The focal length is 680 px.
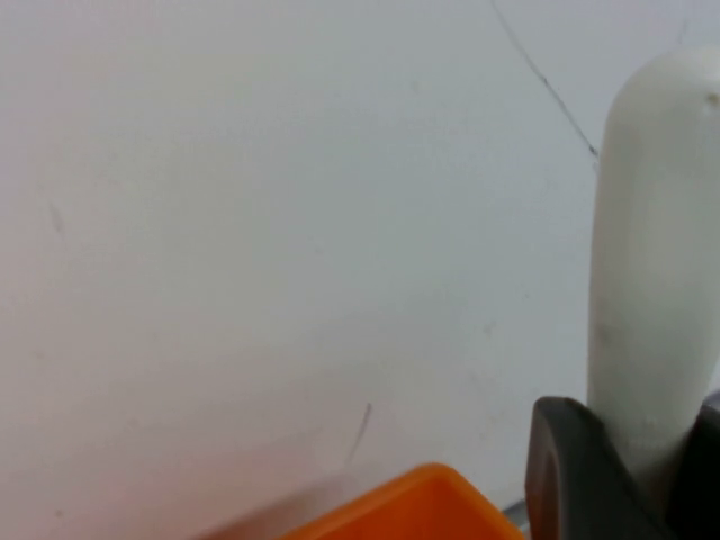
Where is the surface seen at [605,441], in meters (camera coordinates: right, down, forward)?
(0.034, 0.022, 0.094)

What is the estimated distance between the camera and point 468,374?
307 mm

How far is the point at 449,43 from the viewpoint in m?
0.225

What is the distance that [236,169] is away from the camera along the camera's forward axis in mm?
203

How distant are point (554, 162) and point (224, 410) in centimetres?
16.2

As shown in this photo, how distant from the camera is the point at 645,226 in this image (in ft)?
0.301

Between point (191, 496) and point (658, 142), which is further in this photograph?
point (191, 496)

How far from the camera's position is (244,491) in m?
0.269

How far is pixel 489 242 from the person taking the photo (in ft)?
0.909

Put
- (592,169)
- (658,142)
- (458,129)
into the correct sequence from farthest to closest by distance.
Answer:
1. (592,169)
2. (458,129)
3. (658,142)

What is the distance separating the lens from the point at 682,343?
0.318 feet

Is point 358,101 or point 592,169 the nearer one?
point 358,101

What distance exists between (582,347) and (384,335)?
0.440 feet

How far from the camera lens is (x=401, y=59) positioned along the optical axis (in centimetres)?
21.8

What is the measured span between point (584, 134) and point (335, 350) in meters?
0.135

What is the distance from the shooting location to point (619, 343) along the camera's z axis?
3.89 inches

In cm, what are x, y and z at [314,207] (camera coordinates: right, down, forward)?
(-1.4, -2.4, 22.4)

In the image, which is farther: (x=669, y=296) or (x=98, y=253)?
(x=98, y=253)

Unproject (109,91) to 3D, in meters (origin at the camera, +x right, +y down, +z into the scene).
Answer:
(-0.064, -0.049, 0.179)

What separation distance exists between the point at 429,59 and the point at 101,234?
117 millimetres

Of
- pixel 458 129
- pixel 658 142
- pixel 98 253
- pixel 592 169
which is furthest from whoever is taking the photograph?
pixel 592 169

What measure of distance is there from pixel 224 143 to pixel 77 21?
49 millimetres

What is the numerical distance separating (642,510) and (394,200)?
0.567ft
